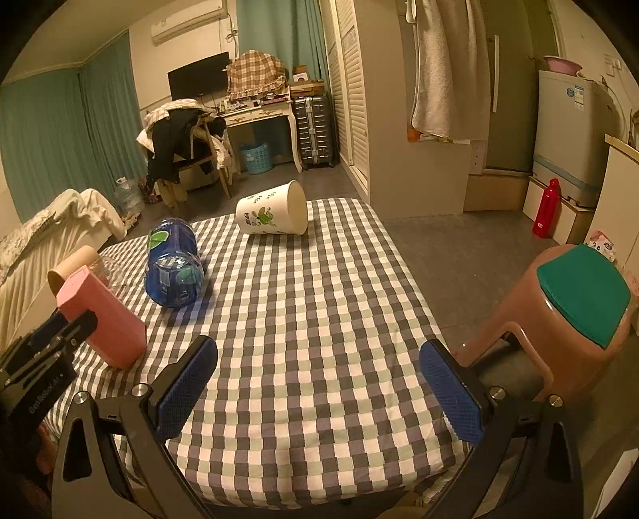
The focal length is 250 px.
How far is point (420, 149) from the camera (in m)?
1.076
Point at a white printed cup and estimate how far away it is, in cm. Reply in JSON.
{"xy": [278, 209], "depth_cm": 28.6}
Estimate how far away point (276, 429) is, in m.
0.139
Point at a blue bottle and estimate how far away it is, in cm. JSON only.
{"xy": [174, 276], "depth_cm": 21.7}
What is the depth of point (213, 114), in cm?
156.1
